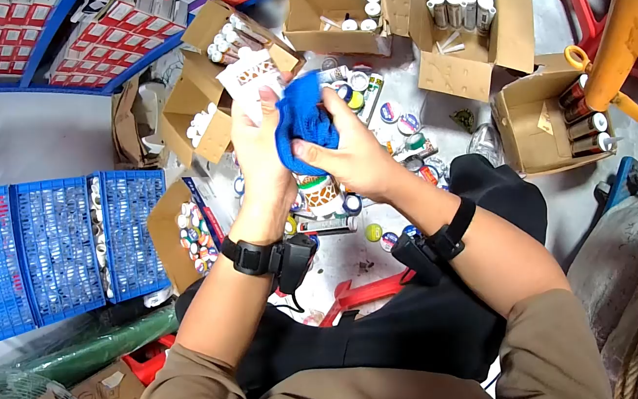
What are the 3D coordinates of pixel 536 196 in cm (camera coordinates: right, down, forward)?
(33.1, -1.2, 36.9)

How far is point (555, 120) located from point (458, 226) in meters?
0.83

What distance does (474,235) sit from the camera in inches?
11.42

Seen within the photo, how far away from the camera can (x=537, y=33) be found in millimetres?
713

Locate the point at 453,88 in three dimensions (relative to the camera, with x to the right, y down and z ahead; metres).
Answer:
(0.353, -0.290, 0.689)

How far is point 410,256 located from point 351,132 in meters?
0.16

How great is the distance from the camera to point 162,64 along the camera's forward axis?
4.960 feet

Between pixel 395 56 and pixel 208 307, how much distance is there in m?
0.98

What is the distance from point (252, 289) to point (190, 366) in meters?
0.12

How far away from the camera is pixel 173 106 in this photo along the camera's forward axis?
1.12 meters

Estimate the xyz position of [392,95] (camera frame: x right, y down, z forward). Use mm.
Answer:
(252, -351, 957)

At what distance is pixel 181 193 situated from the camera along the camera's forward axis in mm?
1409

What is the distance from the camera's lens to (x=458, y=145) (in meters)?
0.89

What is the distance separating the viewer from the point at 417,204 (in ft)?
1.01

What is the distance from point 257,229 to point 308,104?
0.463 ft

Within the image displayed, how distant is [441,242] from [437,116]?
0.72m

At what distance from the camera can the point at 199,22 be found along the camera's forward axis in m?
0.95

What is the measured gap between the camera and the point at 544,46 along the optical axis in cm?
72.5
